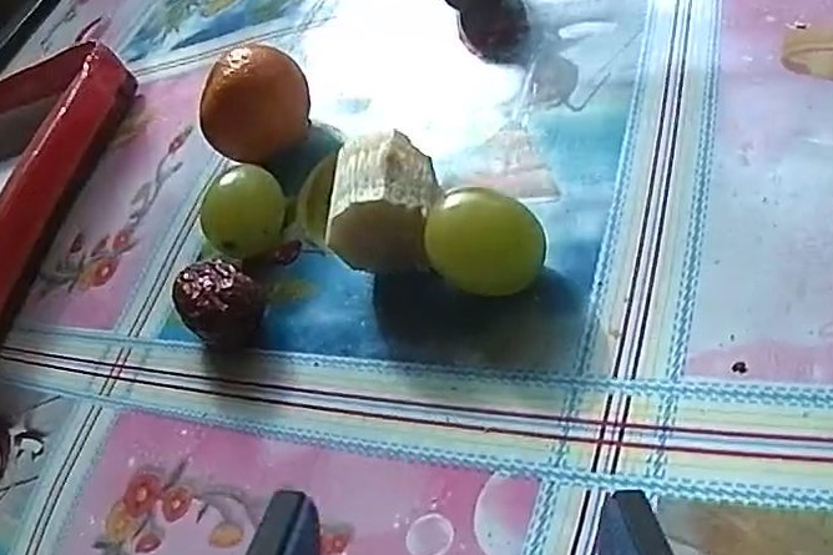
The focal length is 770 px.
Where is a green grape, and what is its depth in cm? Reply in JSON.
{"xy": [486, 245], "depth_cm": 15.7}
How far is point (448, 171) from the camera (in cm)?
19.9
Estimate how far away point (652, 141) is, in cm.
17.9
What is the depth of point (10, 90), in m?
0.323
